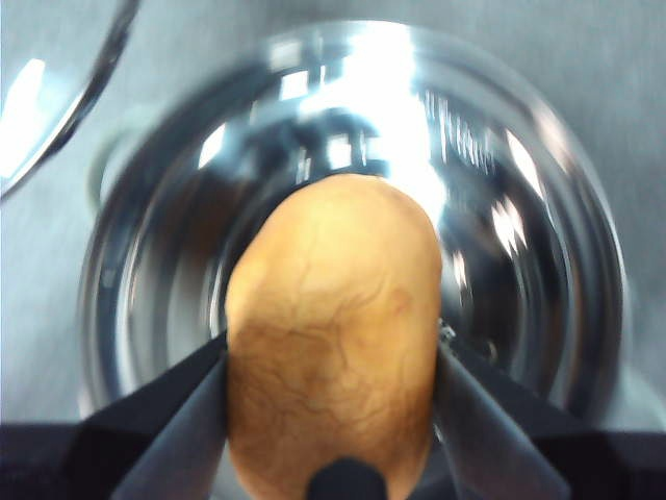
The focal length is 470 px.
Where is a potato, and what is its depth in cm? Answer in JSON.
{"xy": [331, 334], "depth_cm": 9.3}
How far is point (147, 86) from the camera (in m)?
0.42
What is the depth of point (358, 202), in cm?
10.2
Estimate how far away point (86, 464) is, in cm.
6.0
